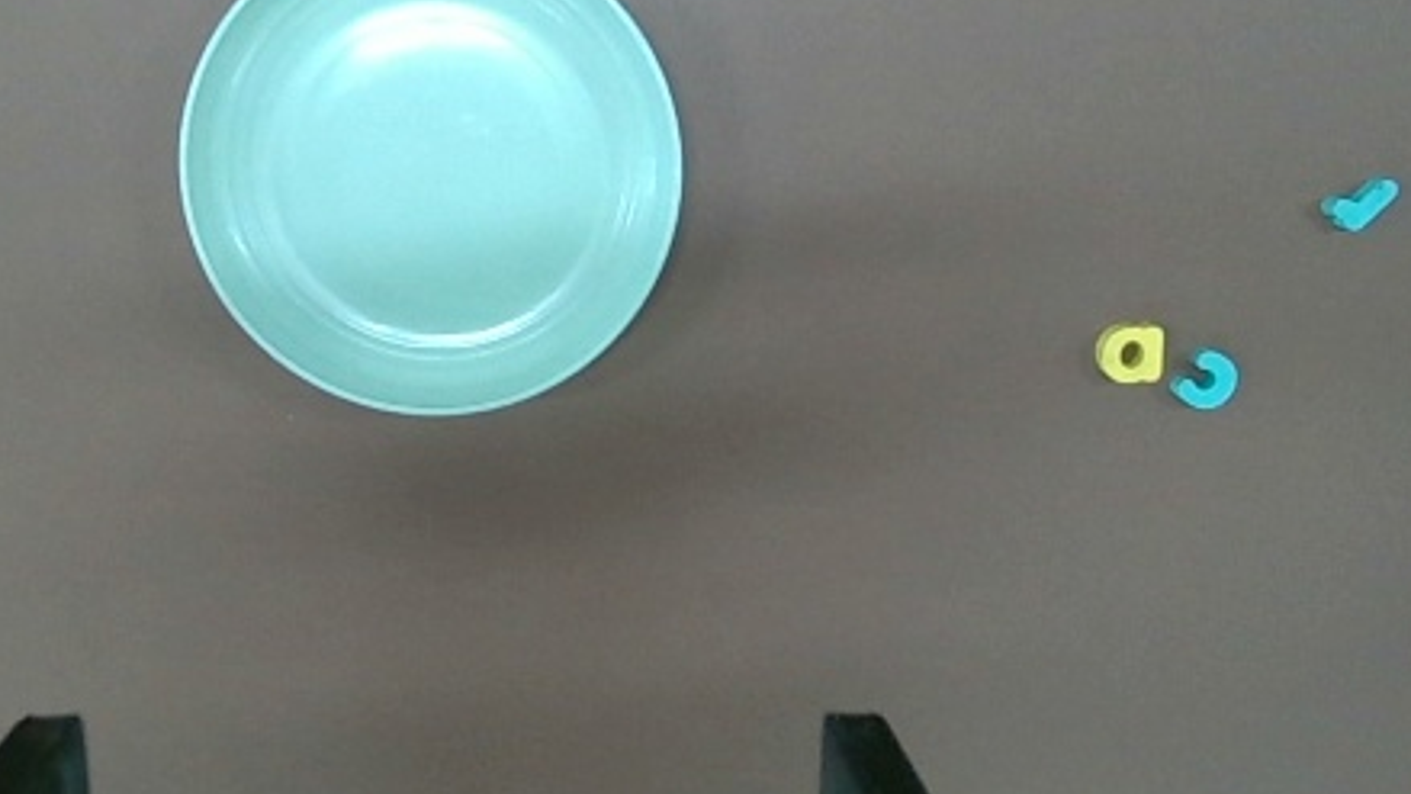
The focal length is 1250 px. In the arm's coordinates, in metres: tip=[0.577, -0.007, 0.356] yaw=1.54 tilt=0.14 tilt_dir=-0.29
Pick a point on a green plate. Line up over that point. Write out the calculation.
Green plate: at (432, 168)
Spot straight below the gripper: (543, 228)
Gap right in the image ≈ -0.045 m
Gap up in the image ≈ 0.025 m
Image right, in the arm's axes = (cos(yaw), sin(yaw)) = (cos(1.54), sin(1.54)) = (0.031, 1.000)
Image up, in the arm's axes = (-sin(yaw), cos(yaw)) = (-1.000, 0.031)
Move = gap right × image right + gap up × image up = -0.045 × (0.031, 1.000) + 0.025 × (-1.000, 0.031) = (-0.026, -0.044) m
Target = tip + move = (0.577, -0.007) + (-0.026, -0.044) = (0.551, -0.051) m
Distance to move = √((-0.026)² + (-0.044)²) = 0.051 m
Lined up to begin with (within 0.02 m)? 0.051 ≥ 0.02, so no
